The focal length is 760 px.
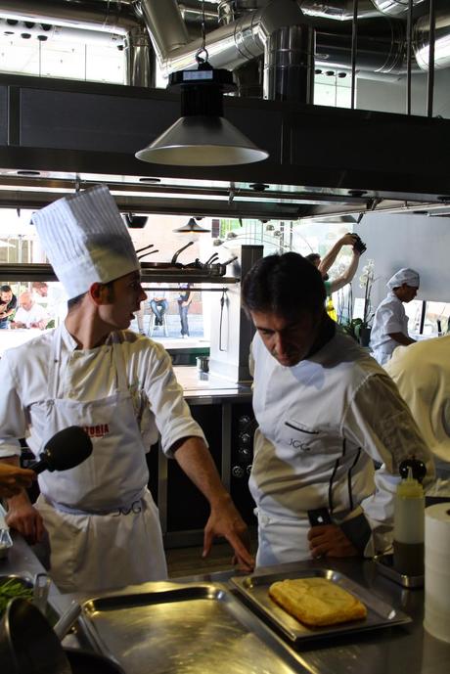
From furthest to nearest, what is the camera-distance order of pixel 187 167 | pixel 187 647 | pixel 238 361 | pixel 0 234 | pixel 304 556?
pixel 0 234
pixel 238 361
pixel 187 167
pixel 304 556
pixel 187 647

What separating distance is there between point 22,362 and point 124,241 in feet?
1.58

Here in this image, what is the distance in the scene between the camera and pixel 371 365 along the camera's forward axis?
194 cm

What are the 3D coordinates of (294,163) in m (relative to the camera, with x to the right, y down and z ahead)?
(0.23, -0.58, 2.54)

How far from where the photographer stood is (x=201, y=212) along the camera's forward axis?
4703 millimetres

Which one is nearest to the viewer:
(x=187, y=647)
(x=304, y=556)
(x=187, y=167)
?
(x=187, y=647)

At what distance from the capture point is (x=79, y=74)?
29.7 feet

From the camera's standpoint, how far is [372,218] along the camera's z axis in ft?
31.4

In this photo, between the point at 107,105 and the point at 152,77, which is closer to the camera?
the point at 107,105

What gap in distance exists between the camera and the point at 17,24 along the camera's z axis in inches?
175

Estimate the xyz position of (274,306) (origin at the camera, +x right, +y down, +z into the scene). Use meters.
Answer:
(0.12, -0.08, 1.90)

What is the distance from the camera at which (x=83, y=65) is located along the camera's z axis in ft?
29.2

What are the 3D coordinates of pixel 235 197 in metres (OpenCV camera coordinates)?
(0.04, -0.60, 3.25)

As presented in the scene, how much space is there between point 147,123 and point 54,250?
490 mm

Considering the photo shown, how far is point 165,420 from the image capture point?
7.29ft

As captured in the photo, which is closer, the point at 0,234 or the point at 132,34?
the point at 132,34

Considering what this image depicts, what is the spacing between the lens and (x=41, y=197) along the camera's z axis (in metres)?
4.22

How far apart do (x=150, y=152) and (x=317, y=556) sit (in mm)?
1068

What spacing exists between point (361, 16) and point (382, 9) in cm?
38

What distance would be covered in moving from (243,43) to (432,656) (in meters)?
3.21

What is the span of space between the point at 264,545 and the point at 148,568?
37 cm

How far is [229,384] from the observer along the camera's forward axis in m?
4.89

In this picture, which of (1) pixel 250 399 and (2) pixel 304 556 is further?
(1) pixel 250 399
